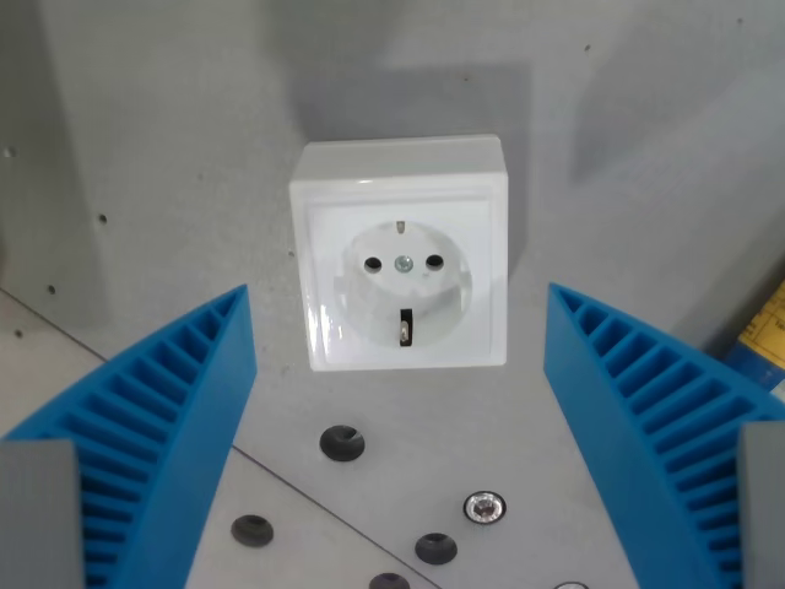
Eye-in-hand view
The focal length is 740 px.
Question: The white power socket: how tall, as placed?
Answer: 5.0 cm

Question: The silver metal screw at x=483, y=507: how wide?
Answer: 1.7 cm

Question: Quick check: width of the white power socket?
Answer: 6.0 cm

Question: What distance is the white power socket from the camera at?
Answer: 21.9 cm

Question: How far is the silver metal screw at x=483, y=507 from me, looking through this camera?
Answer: 31.2 cm

